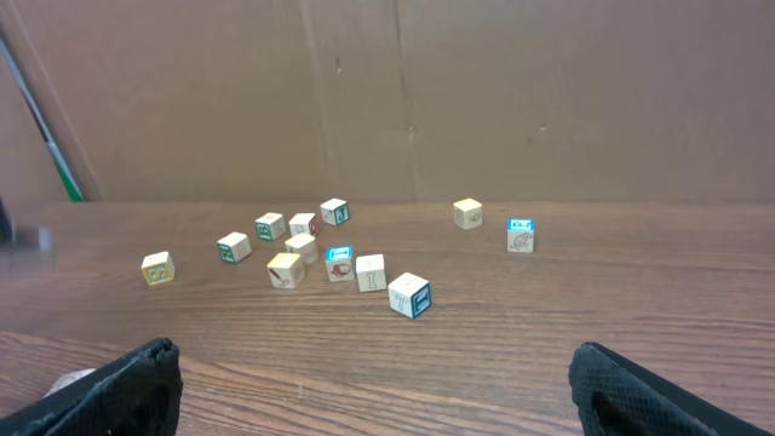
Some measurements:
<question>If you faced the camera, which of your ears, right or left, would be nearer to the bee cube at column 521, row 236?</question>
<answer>left</answer>
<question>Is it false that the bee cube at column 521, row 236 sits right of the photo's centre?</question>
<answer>no</answer>
